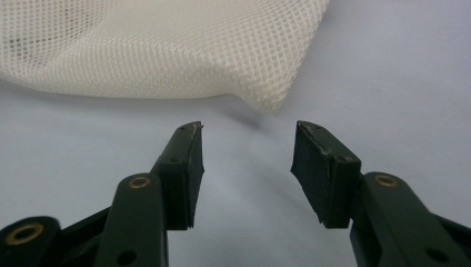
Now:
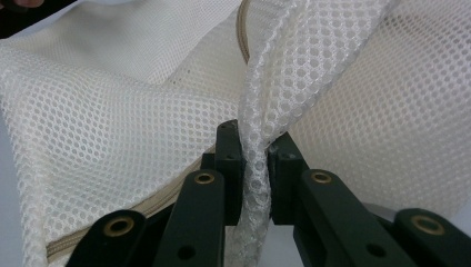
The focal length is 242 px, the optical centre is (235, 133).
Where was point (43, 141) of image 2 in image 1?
out of view
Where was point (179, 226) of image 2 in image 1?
on the gripper
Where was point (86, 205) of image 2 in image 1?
out of view
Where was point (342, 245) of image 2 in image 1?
on the gripper
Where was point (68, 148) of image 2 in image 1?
out of view
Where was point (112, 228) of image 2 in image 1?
on the gripper
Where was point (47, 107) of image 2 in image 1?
out of view
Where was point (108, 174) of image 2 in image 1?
out of view
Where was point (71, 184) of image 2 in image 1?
out of view
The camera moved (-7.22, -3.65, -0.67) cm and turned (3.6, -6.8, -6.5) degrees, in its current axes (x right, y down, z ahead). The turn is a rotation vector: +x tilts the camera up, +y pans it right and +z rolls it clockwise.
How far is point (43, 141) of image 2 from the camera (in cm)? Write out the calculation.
Match in image 1: out of view, so can't triangulate
Depth by eye ≈ 18.8 cm
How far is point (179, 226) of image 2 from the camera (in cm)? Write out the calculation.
Match in image 1: it moves with the camera, so can't triangulate
Depth by eye ≈ 5.3 cm
